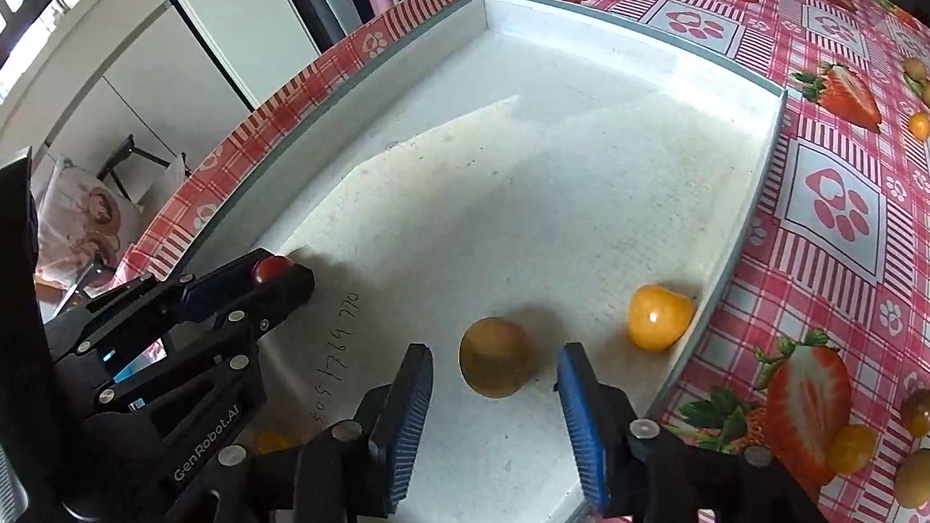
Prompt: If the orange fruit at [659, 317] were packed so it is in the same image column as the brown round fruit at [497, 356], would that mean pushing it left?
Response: yes

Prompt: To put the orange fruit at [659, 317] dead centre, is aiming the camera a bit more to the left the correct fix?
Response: no

